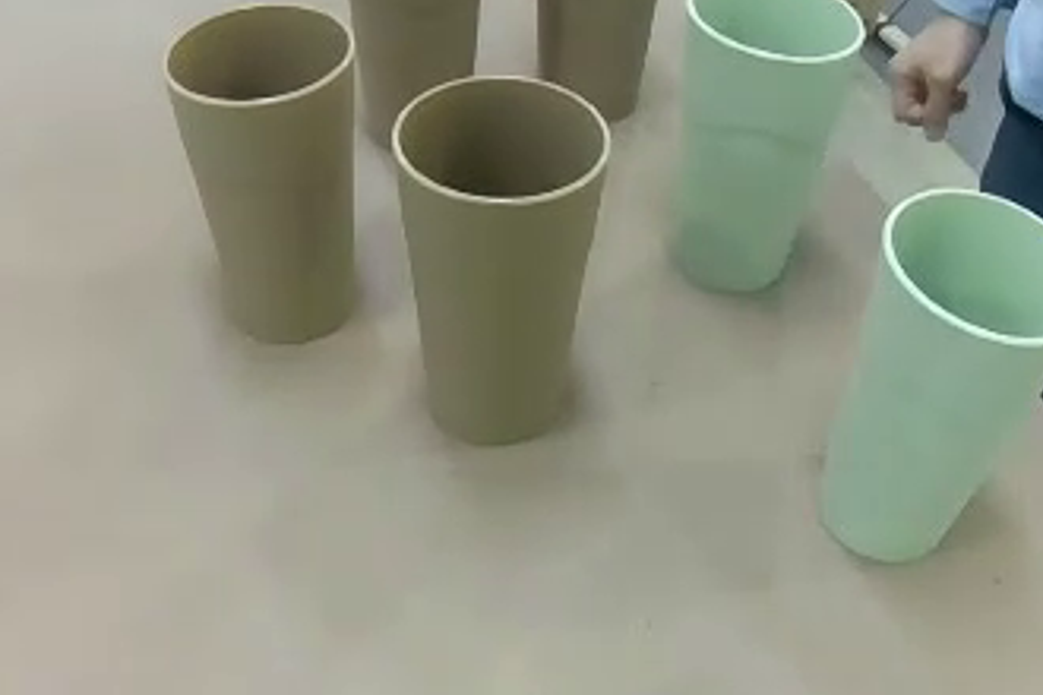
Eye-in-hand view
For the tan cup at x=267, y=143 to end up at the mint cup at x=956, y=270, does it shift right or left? Right
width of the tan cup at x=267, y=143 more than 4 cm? Yes
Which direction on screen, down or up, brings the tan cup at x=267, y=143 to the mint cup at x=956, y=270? Down
